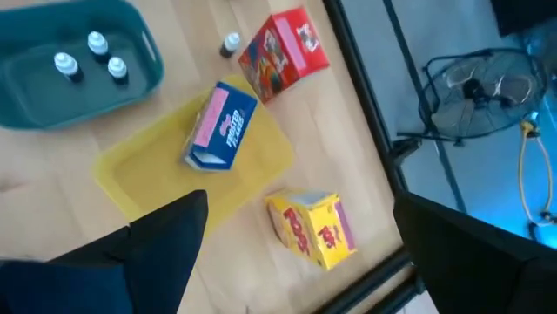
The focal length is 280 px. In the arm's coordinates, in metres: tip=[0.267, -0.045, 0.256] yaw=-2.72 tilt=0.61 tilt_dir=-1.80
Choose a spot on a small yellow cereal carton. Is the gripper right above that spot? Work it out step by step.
Small yellow cereal carton: at (306, 213)
Where the gripper would land: (202, 194)
Gap right in the image ≈ 0.088 m
Gap up in the image ≈ -0.017 m
Image right, in the arm's axes = (cos(yaw), sin(yaw)) = (cos(-2.72), sin(-2.72)) = (-0.912, -0.409)
Image up, in the arm's axes = (-sin(yaw), cos(yaw)) = (0.409, -0.912)
Move = gap right × image right + gap up × image up = 0.088 × (-0.912, -0.409) + (-0.017) × (0.409, -0.912) = (-0.087, -0.020) m
New position = tip + move = (0.267, -0.045) + (-0.087, -0.020) = (0.180, -0.065) m
Length of the move = √((-0.087)² + (-0.020)²) = 0.089 m
Lined up (within 0.02 m)? 0.089 ≥ 0.02, so no
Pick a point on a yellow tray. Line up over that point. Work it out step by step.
Yellow tray: at (144, 177)
Where the gripper would land: (202, 194)
Gap right in the image ≈ -0.068 m
Gap up in the image ≈ 0.021 m
Image right, in the arm's axes = (cos(yaw), sin(yaw)) = (cos(-2.72), sin(-2.72)) = (-0.912, -0.409)
Image up, in the arm's axes = (-sin(yaw), cos(yaw)) = (0.409, -0.912)
Move = gap right × image right + gap up × image up = -0.068 × (-0.912, -0.409) + 0.021 × (0.409, -0.912) = (0.071, 0.009) m
New position = tip + move = (0.267, -0.045) + (0.071, 0.009) = (0.338, -0.036) m
Length of the move = √(0.071² + 0.009²) = 0.072 m
Already lined up (within 0.02 m)? 0.072 ≥ 0.02, so no
